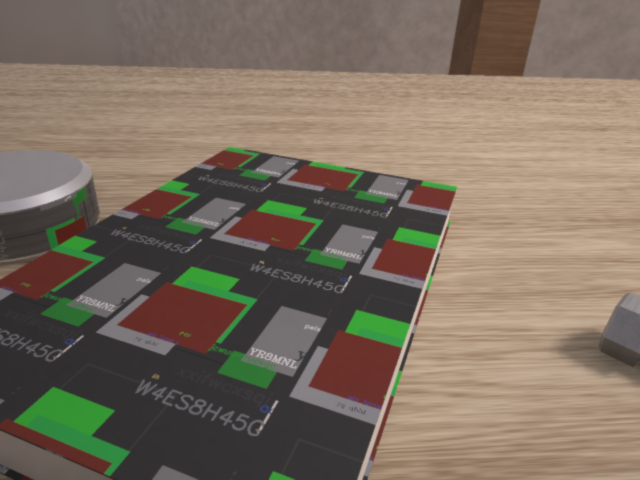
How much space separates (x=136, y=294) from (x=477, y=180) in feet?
0.917

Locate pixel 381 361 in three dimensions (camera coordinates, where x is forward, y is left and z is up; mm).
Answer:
(167, -21, -42)

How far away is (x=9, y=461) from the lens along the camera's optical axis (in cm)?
15.1

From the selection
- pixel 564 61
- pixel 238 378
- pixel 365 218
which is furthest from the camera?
pixel 564 61

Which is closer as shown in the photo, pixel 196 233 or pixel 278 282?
pixel 278 282

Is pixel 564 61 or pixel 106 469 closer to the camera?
pixel 106 469

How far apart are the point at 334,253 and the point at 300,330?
0.057 metres

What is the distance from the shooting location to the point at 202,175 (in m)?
0.302

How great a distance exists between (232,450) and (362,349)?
57 mm

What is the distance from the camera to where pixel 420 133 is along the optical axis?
0.482 metres

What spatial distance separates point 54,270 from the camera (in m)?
0.206

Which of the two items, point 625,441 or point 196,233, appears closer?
point 625,441

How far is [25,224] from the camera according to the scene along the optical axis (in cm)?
24.4

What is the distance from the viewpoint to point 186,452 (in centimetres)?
13.3

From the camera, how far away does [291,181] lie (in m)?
0.299

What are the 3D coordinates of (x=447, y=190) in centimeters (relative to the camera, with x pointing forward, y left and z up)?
(29.7, -7.8, 3.0)

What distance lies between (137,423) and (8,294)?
0.091 metres

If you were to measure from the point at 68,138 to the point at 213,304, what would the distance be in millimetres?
317

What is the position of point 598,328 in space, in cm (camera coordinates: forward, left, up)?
(22.8, -13.0, -4.1)

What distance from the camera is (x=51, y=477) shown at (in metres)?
0.145

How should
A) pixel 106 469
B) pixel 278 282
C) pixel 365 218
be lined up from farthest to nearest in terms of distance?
pixel 365 218 → pixel 278 282 → pixel 106 469

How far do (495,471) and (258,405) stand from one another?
0.268ft

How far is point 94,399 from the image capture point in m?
0.148
